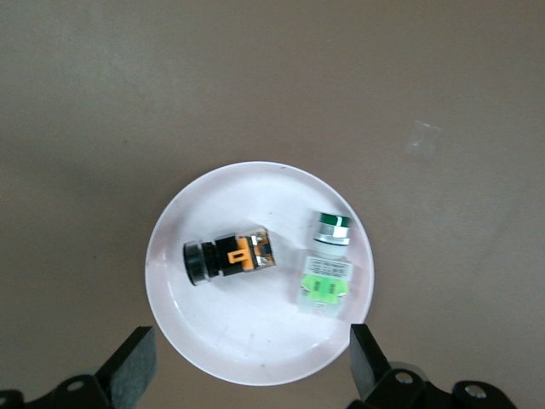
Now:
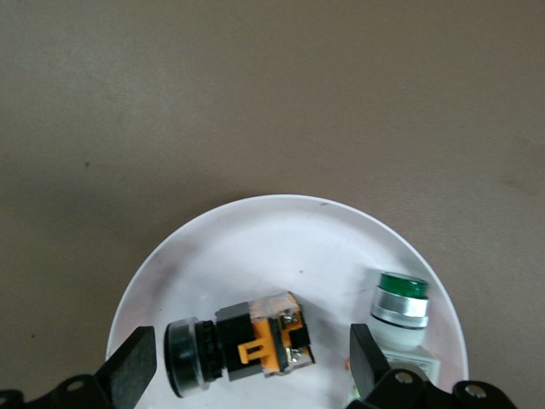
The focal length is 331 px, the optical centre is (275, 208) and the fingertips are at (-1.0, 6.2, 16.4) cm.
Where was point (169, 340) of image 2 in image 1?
[186, 252]
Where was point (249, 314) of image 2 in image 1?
[234, 236]
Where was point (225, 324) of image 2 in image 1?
[220, 241]
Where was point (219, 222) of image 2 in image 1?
[216, 180]
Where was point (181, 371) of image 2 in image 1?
[194, 269]
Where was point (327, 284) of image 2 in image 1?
[287, 221]
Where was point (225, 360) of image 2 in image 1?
[220, 263]
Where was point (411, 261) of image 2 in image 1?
[342, 206]
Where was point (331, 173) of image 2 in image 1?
[291, 147]
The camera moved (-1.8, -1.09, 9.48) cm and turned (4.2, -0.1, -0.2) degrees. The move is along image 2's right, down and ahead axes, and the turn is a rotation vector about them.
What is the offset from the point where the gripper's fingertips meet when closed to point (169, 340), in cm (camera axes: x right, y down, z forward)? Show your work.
In image 1: (186, 252)
Lens distortion: small
Without the rotation = (186, 252) rotated by (-4.2, 0.1, 0.2) degrees = (185, 277)
Shift in y = 277 - 340 = -63 px
Pixels from centre = 277 - 208 = 69 px
Depth = (focal length × move down - pixels from centre × move ahead) / shift = (331 × (-1.09) - 69 × 9.48) / (-63) = (-360.79 - 654.12) / (-63) = -1014.91 / (-63) = 16.1 cm
Right of the camera = (x - centre x) × depth / focal length = (169 - 275) × 16.1 / 331 = -5.2 cm
Down from the camera = (y - centre y) × depth / focal length = (340 - 208) × 16.1 / 331 = 6.4 cm
Offset = (right, down, depth) - fingertips = (-5.2, 6.4, 16.1) - (-1.0, 6.2, 16.4) = (-4.2, 0.2, -0.3) cm
Between the fingers? maybe
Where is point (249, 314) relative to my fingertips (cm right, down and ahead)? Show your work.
In image 1: (234, 236)
Lens distortion: small
Without the rotation = (234, 236) rotated by (-4.2, 0.1, 0.2) degrees = (234, 260)
Shift in y = 260 - 314 = -54 px
Pixels from centre = 260 - 208 = 52 px
Depth = (focal length × move down - pixels from centre × move ahead) / shift = (331 × (-1.09) - 52 × 9.48) / (-54) = (-360.79 - 492.96) / (-54) = -853.75 / (-54) = 15.8 cm
Right of the camera = (x - centre x) × depth / focal length = (249 - 275) × 15.8 / 331 = -1.2 cm
Down from the camera = (y - centre y) × depth / focal length = (314 - 208) × 15.8 / 331 = 5.1 cm
Offset = (right, down, depth) - fingertips = (-1.2, 5.1, 15.8) - (-1.0, 6.2, 16.4) = (-0.2, -1.1, -0.6) cm
Between the fingers? maybe
